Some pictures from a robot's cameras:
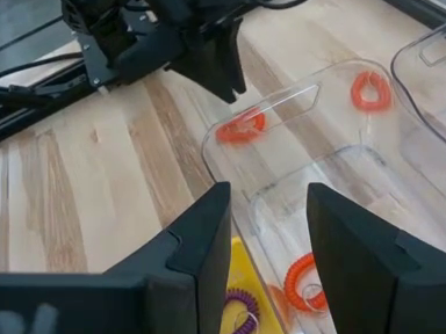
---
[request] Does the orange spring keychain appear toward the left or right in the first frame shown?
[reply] Right
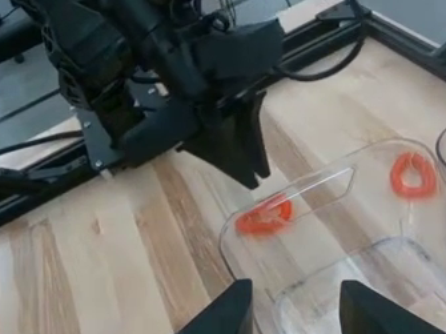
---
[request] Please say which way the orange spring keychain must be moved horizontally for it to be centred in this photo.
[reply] Left
